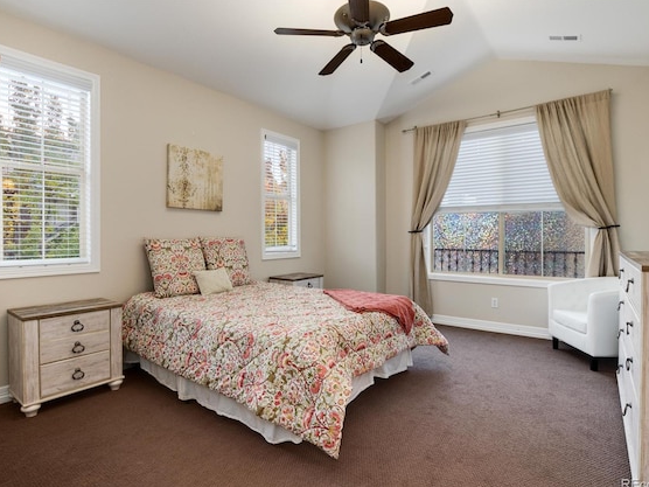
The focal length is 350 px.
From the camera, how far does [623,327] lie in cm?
233

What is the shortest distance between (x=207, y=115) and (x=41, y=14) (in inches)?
60.8

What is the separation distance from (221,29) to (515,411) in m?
3.76

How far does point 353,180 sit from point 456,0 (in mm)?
2497

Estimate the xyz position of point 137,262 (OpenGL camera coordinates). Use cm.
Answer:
(-176, -17, -332)

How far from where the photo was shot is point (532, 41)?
11.9 feet

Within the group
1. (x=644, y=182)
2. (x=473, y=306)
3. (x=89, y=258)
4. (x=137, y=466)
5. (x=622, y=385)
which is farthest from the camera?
(x=473, y=306)

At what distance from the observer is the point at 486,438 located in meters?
2.09

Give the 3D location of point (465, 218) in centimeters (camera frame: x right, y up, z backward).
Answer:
(188, 33, -477)

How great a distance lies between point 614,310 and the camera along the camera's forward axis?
119 inches

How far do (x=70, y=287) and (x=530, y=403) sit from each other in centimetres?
364

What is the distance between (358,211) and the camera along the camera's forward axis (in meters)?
5.13

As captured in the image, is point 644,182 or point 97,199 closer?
point 97,199

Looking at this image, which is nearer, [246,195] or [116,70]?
[116,70]

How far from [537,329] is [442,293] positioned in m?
1.15

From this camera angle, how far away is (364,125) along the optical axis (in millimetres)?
5085

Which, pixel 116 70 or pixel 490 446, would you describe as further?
pixel 116 70

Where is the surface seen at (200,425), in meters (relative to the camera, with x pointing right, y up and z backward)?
(-0.79, -1.15, -2.24)

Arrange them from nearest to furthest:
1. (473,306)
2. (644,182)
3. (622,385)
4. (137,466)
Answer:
(137,466) < (622,385) < (644,182) < (473,306)

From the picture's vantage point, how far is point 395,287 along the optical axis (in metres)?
5.22

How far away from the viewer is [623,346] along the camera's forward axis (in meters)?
2.27

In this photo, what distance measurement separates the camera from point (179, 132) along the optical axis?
3652 millimetres

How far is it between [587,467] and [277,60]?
3.95 meters
